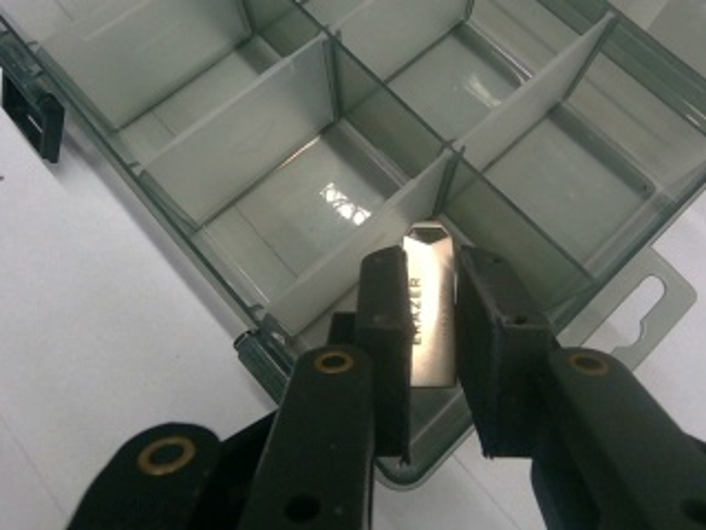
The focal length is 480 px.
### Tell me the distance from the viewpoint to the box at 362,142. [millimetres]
165 millimetres

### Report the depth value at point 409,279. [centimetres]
8.9 centimetres

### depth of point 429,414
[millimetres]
140 millimetres

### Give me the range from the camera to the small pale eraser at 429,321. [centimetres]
9.1 centimetres

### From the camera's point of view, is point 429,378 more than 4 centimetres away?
yep

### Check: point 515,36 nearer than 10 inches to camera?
yep

